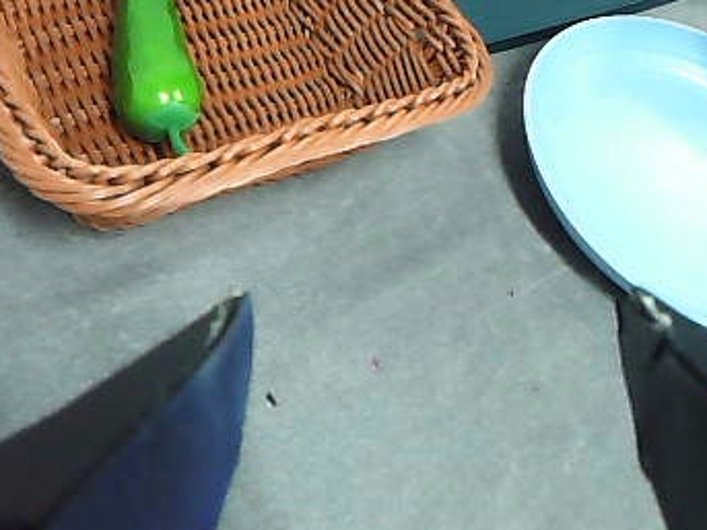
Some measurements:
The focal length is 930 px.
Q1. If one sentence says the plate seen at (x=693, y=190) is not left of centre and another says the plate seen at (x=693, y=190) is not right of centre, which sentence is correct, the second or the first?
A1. the first

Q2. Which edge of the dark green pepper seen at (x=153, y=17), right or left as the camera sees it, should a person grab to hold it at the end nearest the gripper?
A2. right

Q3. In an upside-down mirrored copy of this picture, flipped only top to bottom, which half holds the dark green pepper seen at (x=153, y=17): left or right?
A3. left

